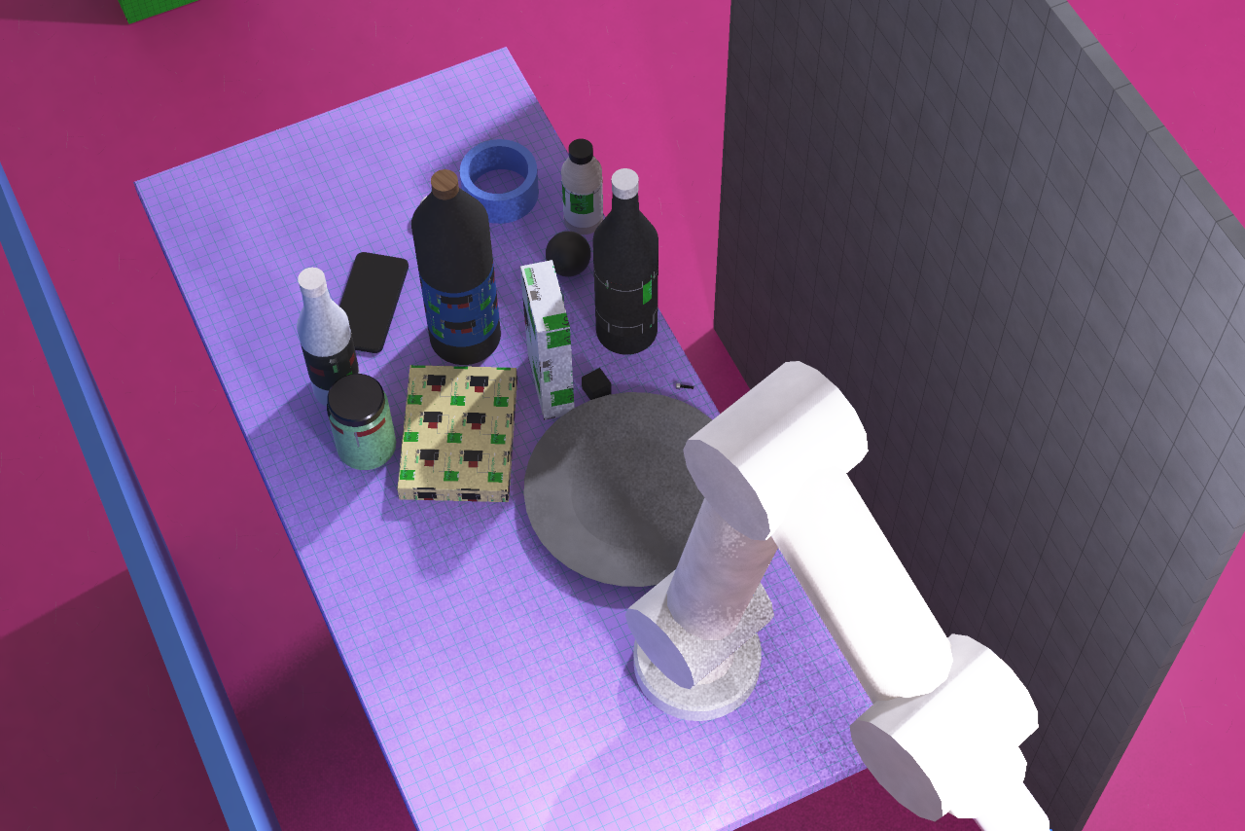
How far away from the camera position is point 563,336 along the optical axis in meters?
2.307

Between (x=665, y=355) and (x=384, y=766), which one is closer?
(x=665, y=355)

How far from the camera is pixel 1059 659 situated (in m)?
2.704

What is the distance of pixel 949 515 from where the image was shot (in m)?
2.882

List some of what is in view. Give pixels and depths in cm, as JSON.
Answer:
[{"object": "bottle", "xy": [582, 189], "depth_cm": 251.3}]

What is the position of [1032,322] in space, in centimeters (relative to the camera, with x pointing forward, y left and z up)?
(238.1, -47.8, 10.8)

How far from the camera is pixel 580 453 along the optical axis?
7.946 feet

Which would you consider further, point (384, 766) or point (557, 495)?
point (384, 766)

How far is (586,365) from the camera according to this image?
2.493 m

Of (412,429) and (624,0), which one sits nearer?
(412,429)

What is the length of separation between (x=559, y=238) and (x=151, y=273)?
55.73 inches

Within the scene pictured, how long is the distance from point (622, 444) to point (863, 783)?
101.0 centimetres

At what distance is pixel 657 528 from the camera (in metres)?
2.372

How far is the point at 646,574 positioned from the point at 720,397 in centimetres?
125.7

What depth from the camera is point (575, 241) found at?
8.270 ft

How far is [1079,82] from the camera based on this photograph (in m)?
2.060

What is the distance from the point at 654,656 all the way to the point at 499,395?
1.367ft

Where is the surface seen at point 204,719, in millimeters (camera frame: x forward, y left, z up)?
(1724, 353, -256)
